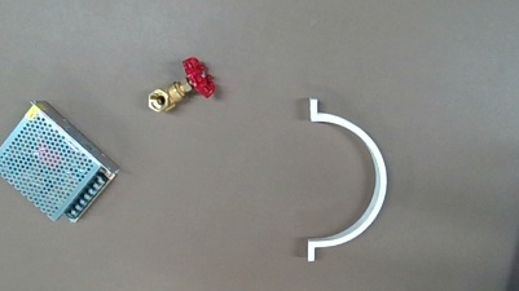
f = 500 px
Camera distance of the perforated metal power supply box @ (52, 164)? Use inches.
24.2
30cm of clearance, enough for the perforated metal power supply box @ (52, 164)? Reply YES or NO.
YES
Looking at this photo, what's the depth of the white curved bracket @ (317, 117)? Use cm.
58.8
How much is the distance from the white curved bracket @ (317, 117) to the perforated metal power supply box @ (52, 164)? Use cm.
32.7
